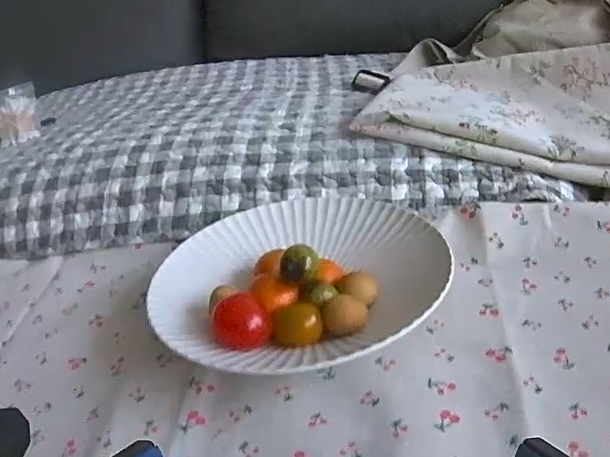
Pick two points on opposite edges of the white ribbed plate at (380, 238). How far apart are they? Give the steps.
True size ≈ 20.9 cm
Edge pixels: (147, 313), (452, 258)
Size in pixels = √((452 − 147)² + (313 − 258)²) = 310 px
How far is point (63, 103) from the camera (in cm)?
86.0
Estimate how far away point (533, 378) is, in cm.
34.6
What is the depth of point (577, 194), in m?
0.489
